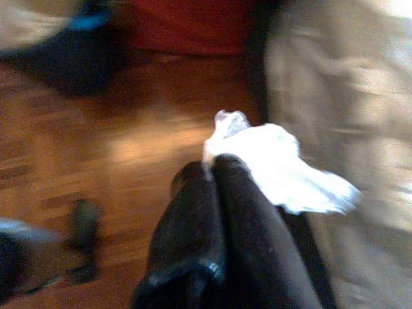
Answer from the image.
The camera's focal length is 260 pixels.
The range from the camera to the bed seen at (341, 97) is 27.3 centimetres.
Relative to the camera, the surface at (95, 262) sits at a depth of 60.2 centimetres.
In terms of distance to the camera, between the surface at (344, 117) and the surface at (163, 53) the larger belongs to the surface at (163, 53).
